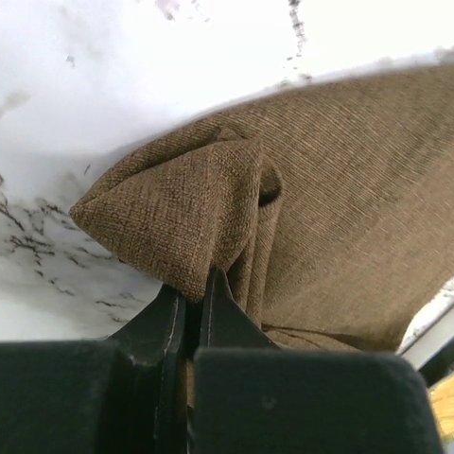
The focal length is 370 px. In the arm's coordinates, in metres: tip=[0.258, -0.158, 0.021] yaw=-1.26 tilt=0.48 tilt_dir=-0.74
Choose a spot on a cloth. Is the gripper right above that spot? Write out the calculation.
Cloth: pixel (340, 198)
Spot straight below the gripper: (193, 267)
Gap right in the picture ≈ 0.067 m
Gap up in the picture ≈ 0.019 m
Picture right, in the arm's axes = (cos(yaw), sin(yaw)) = (cos(-1.26), sin(-1.26)) = (0.306, -0.952)
Picture up, in the arm's axes = (-sin(yaw), cos(yaw)) = (0.952, 0.306)
Move = gap right × picture right + gap up × picture up = 0.067 × (0.306, -0.952) + 0.019 × (0.952, 0.306) = (0.039, -0.058) m
New position = tip + move = (0.258, -0.158) + (0.039, -0.058) = (0.297, -0.216) m
Length of the move = √(0.039² + (-0.058)²) = 0.070 m
Lined up (within 0.02 m)? 0.070 ≥ 0.02, so no
